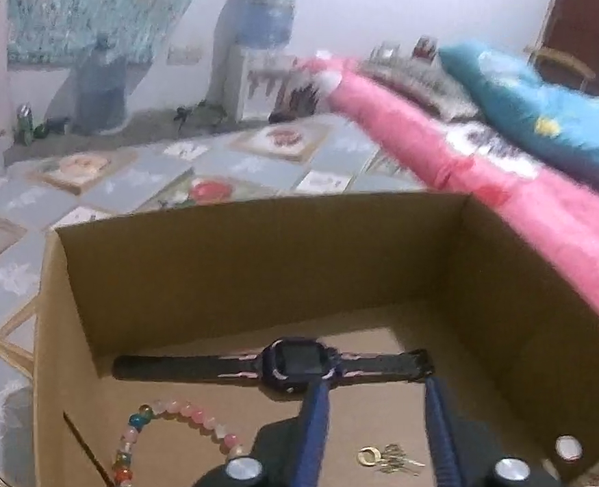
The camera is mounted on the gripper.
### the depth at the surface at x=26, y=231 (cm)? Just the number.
39.6

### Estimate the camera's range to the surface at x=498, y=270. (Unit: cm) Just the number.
29.7

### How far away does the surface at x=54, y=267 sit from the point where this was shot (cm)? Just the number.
20.4

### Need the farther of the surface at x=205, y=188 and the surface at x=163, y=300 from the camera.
surface at x=205, y=188

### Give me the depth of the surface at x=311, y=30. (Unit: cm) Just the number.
208.5

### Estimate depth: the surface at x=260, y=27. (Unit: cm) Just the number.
184.8

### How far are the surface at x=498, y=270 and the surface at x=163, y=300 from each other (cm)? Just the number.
24.4

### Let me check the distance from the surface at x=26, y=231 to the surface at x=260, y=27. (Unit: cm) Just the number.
176.9

